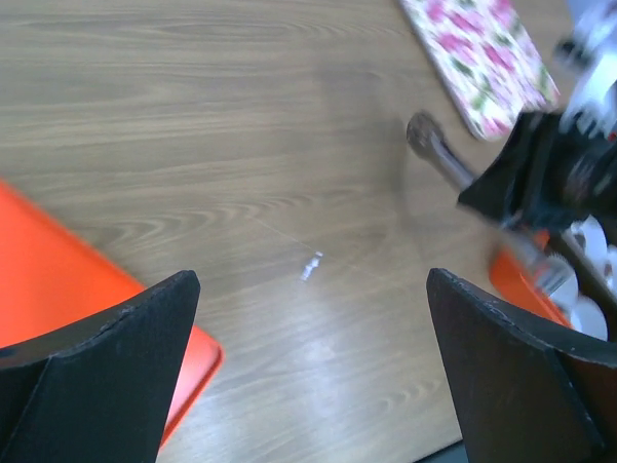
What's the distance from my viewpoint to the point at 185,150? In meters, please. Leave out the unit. 0.406
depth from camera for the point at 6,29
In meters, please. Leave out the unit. 0.369
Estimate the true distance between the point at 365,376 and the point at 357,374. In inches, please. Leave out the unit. 0.4
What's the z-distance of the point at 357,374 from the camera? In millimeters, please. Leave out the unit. 427
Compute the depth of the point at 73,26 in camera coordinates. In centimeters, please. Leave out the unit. 39.1
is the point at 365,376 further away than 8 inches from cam yes
